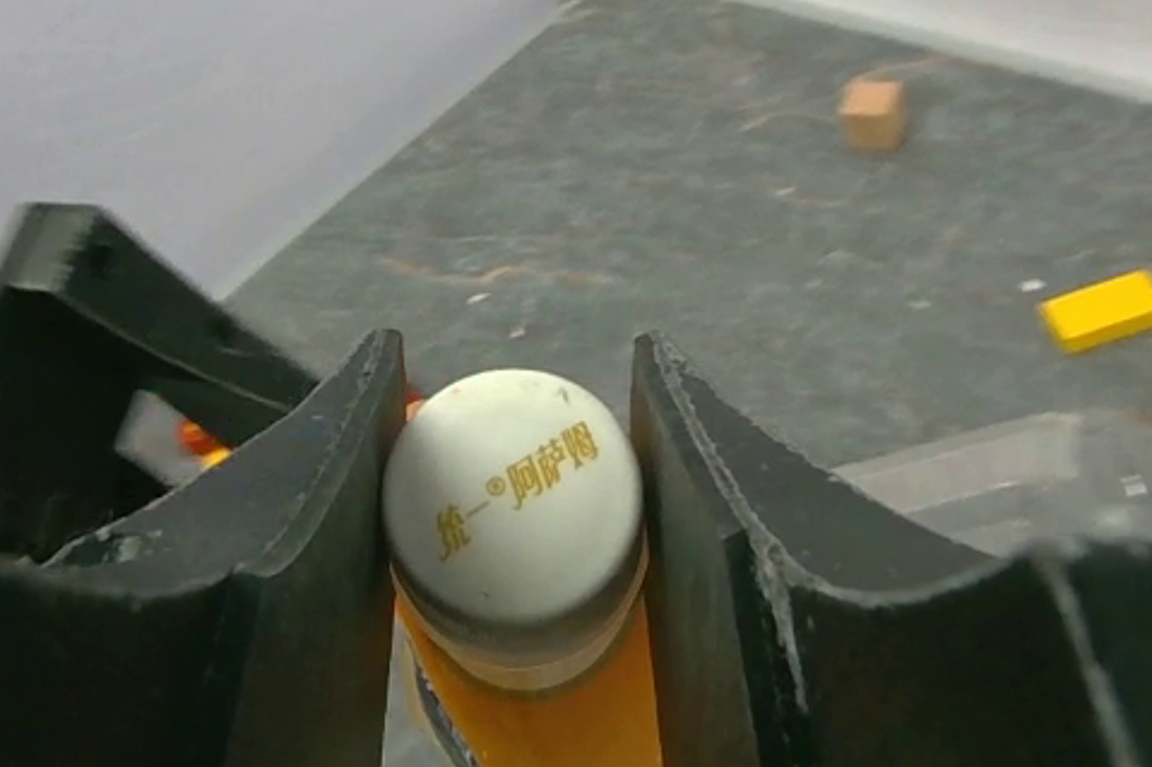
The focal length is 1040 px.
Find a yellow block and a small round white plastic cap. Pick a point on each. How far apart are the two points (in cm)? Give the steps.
Yellow block: pixel (1121, 306), depth ≈ 48.7 cm
Small round white plastic cap: pixel (513, 491), depth ≈ 11.2 cm
Gap in the image plane ≈ 27.9 cm
Depth gap = 48.7 − 11.2 = 37.5 cm
Straight-line distance = √(gap in the image plane² + depth gap²) = √(27.9² + 37.5²) = 46.7 cm
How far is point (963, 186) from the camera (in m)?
0.591
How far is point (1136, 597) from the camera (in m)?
0.033
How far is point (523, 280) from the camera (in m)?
0.665
